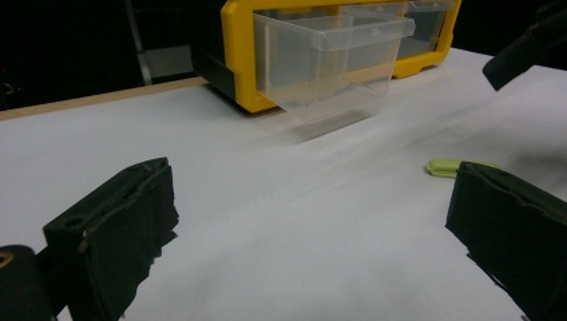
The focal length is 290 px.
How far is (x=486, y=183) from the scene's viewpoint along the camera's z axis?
0.076 m

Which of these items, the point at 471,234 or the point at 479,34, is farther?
the point at 479,34

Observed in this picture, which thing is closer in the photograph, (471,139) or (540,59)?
(540,59)

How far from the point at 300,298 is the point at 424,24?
45.3 centimetres

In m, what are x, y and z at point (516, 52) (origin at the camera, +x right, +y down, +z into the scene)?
(0.181, -0.084, 0.224)

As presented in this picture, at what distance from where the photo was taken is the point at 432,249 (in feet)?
0.582

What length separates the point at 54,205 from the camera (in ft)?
0.675

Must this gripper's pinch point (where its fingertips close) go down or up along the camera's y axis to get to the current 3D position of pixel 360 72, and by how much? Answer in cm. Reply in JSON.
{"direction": "up", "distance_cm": 9.0}

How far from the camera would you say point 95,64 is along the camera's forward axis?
53.78 inches

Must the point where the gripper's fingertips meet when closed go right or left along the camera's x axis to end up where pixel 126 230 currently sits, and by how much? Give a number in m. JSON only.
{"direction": "left", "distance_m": 0.046}

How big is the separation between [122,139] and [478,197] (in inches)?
11.64

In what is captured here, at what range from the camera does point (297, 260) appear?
17.0 centimetres

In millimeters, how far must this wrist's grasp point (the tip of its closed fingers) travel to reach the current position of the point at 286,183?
117

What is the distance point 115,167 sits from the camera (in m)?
0.245

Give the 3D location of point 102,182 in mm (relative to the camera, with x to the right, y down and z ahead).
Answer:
(-143, 17, 227)

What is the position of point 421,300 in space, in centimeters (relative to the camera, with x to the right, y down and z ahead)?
(7.2, 7.3, 15.0)

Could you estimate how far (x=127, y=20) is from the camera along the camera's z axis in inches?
53.64

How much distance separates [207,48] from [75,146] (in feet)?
0.566

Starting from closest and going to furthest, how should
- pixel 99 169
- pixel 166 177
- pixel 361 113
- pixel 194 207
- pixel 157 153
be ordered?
pixel 166 177, pixel 194 207, pixel 99 169, pixel 157 153, pixel 361 113

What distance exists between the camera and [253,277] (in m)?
0.161

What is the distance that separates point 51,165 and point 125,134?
68 mm

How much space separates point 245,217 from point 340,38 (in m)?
0.152

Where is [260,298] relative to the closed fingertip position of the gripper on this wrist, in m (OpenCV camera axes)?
(-0.022, 0.064, 0.036)

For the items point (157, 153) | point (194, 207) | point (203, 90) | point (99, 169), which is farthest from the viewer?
point (203, 90)

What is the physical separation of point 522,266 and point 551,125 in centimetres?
35.5

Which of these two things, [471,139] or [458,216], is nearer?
[458,216]

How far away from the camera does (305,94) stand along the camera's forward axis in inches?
9.99
